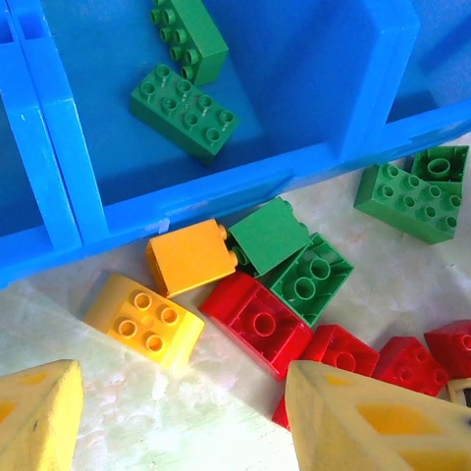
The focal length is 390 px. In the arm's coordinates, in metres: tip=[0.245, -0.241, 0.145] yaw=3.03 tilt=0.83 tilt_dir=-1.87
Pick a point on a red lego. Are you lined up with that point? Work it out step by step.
Red lego: pixel (461, 345)
Going straight down, the gripper lands at: (141, 355)
Gap right in the image ≈ 0.192 m
Gap up in the image ≈ 0.008 m
Image right, in the arm's axes = (cos(yaw), sin(yaw)) = (cos(3.03), sin(3.03)) = (-0.994, 0.111)
Image up, in the arm's axes = (-sin(yaw), cos(yaw)) = (-0.111, -0.994)
Move = gap right × image right + gap up × image up = 0.192 × (-0.994, 0.111) + 0.008 × (-0.111, -0.994) = (-0.192, 0.013) m
Target = tip + move = (0.245, -0.241) + (-0.192, 0.013) = (0.053, -0.228) m
Length of the move = √((-0.192)² + 0.013²) = 0.192 m
Lined up (within 0.02 m)? 0.192 ≥ 0.02, so no
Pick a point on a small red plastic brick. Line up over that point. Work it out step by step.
Small red plastic brick: pixel (241, 306)
Going straight down, the gripper lands at: (141, 355)
Gap right in the image ≈ 0.053 m
Gap up in the image ≈ 0.027 m
Image right, in the arm's axes = (cos(yaw), sin(yaw)) = (cos(3.03), sin(3.03)) = (-0.994, 0.111)
Image up, in the arm's axes = (-sin(yaw), cos(yaw)) = (-0.111, -0.994)
Move = gap right × image right + gap up × image up = 0.053 × (-0.994, 0.111) + 0.027 × (-0.111, -0.994) = (-0.056, -0.021) m
Target = tip + move = (0.245, -0.241) + (-0.056, -0.021) = (0.189, -0.262) m
Length of the move = √((-0.056)² + (-0.021)²) = 0.060 m
Lined up before moving (within 0.02 m)? 0.060 ≥ 0.02, so no
